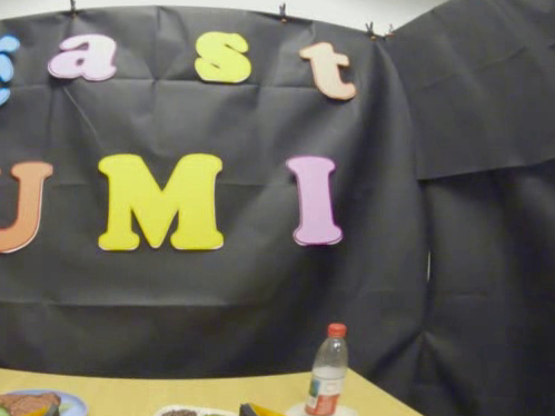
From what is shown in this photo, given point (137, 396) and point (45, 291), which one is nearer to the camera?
point (137, 396)

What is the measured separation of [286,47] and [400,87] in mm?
476

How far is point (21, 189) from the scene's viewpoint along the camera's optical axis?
2.805ft

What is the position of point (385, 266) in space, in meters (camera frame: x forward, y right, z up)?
(1.134, 0.366, -0.201)

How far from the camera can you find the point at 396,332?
1.089 metres

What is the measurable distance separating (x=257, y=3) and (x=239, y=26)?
235mm

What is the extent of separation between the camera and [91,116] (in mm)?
969

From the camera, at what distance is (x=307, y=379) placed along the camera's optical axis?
0.837 meters

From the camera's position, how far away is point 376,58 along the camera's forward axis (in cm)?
134.9

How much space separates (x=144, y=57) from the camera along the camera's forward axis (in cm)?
107.3

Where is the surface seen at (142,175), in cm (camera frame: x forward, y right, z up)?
(99.2, -38.5, 11.6)

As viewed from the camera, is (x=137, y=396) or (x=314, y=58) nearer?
(x=137, y=396)

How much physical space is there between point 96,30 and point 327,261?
122.3 cm

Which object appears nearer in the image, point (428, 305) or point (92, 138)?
point (92, 138)

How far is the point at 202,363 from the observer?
931mm

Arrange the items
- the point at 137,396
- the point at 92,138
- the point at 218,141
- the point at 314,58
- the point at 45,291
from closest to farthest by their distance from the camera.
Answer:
the point at 137,396 < the point at 45,291 < the point at 92,138 < the point at 218,141 < the point at 314,58

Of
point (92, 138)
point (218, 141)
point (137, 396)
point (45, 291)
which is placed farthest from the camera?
point (218, 141)

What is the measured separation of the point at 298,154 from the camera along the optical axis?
1.160 metres

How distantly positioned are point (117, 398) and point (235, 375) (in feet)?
1.410

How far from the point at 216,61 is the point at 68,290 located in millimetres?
990

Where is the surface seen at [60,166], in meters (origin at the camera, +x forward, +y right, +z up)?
(0.909, -0.619, 0.160)

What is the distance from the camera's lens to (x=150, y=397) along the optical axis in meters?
0.637

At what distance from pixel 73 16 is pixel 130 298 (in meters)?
1.220
